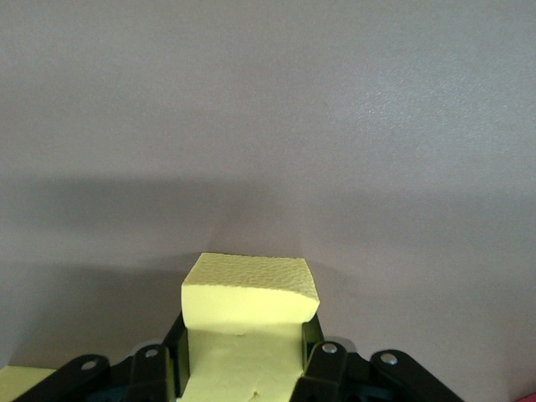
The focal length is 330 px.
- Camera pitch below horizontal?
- Approximately 82°.
